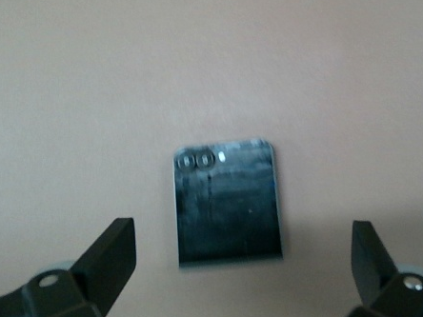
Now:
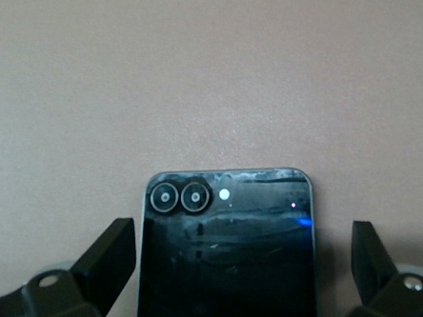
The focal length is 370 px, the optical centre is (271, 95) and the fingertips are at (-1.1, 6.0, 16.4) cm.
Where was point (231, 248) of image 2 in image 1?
[229, 190]
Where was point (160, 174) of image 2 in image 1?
[179, 148]
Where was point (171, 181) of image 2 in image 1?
[189, 152]
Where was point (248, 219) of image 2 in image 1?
[237, 171]
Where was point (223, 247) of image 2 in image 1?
[224, 189]
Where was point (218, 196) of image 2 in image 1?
[218, 159]
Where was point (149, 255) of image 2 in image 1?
[180, 200]
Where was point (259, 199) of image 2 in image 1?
[243, 159]
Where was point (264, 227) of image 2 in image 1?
[247, 175]
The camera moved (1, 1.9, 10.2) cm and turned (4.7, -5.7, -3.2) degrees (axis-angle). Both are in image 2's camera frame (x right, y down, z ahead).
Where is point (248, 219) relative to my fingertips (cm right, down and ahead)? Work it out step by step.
Same point in image 1: (237, 171)
Lens distortion: small, but the shift is too small to rely on once the turn is undone
Depth ≈ 14.8 cm
Right of the camera = (x - centre x) × depth / focal length = (248 - 271) × 14.8 / 370 = -0.9 cm
Down from the camera = (y - centre y) × depth / focal length = (219 - 95) × 14.8 / 370 = 5.0 cm
From the fingertips = (right, down, depth) - fingertips = (-0.9, 5.0, 14.8) - (-1.1, 6.0, 16.4) = (0.2, -1.0, -1.6) cm
Would the fingertips close on that exact spot? maybe
